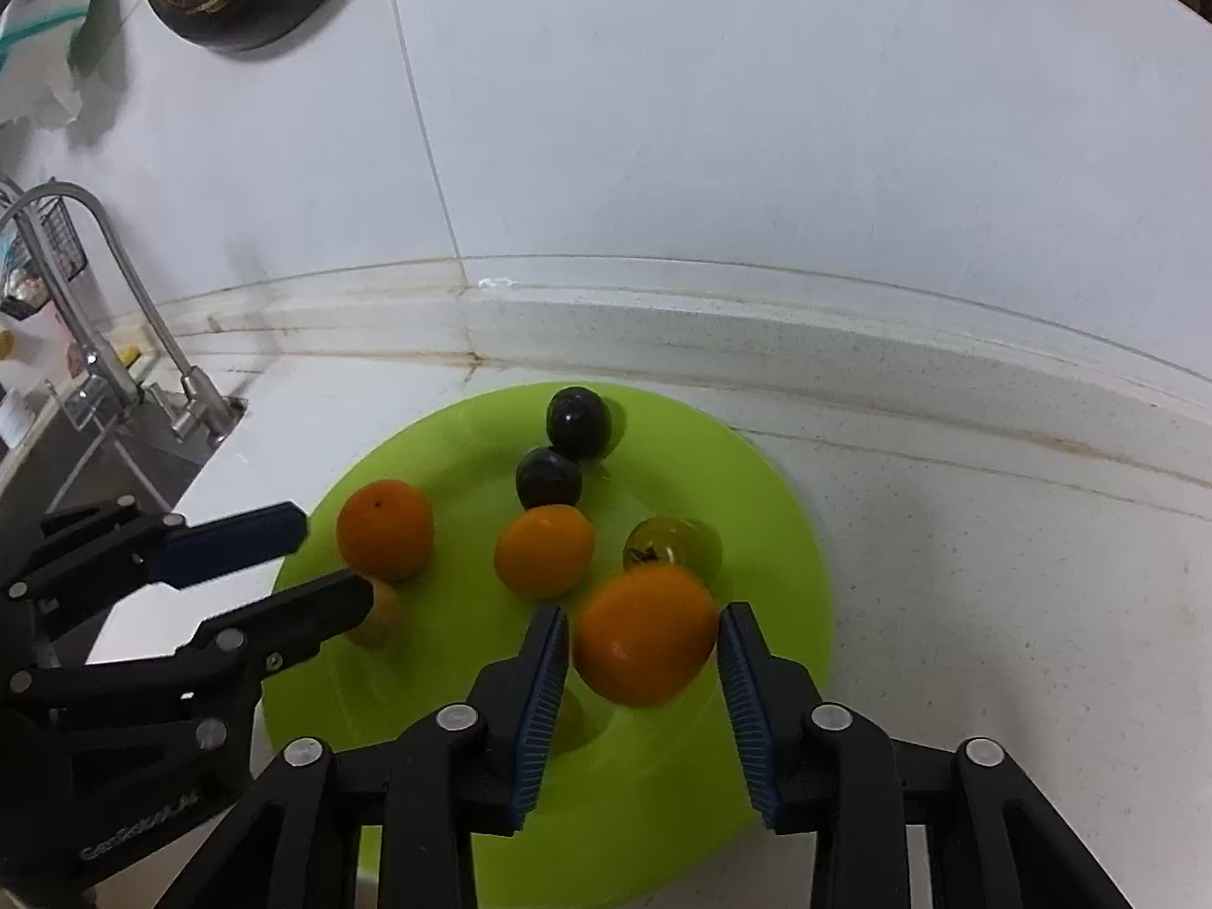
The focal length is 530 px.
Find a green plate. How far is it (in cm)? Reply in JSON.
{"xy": [646, 797], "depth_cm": 13.2}
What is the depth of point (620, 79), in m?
0.171
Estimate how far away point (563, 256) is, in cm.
24.8
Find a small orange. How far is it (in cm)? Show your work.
Position in the image: (541, 557)
Opposite edges: (510, 588), (582, 515)
Span in the image = √((582 - 510)² + (588 - 515)²) = 103 px
Real span ≈ 3.6 cm
Depth = focal length × real span / span in the image = 530 × 3.6 / 103 = 18.5 cm
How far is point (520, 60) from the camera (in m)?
0.170
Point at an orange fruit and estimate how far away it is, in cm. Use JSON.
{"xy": [646, 630], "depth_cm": 10.0}
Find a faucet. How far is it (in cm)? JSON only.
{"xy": [203, 406], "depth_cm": 28.7}
